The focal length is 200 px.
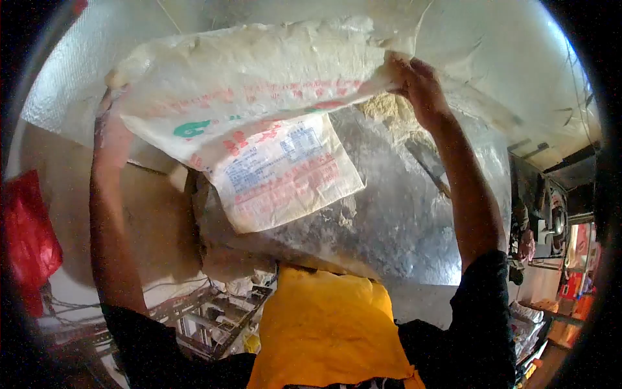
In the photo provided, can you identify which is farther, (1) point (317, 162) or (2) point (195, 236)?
(2) point (195, 236)

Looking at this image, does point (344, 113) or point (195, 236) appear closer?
point (344, 113)

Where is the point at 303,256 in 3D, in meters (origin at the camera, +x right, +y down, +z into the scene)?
(-0.008, 0.193, 0.630)

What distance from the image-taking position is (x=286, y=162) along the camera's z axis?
68.3 cm

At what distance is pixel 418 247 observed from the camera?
59.6cm

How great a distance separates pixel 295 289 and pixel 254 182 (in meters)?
0.384

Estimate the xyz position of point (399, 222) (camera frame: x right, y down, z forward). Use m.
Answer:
(0.317, 0.085, 0.620)

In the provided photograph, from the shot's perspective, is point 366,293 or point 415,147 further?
point 415,147

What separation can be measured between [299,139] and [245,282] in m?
0.852

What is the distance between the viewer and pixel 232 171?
0.655m

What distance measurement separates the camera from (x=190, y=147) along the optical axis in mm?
377

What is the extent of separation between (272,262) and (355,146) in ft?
1.659

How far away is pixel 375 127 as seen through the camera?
0.686 metres

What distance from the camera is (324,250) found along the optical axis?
62.6 cm

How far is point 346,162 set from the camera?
651 millimetres

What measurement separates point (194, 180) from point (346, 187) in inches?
27.51

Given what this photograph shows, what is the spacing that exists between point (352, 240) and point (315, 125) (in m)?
0.409

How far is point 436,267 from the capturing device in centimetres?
57.2

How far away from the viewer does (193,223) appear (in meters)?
0.849

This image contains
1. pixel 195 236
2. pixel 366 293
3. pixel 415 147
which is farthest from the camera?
pixel 195 236

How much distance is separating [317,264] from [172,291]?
27.37 inches

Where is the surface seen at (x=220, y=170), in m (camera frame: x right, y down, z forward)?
(-0.281, -0.090, 0.607)

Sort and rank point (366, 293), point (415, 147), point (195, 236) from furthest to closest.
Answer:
1. point (195, 236)
2. point (415, 147)
3. point (366, 293)
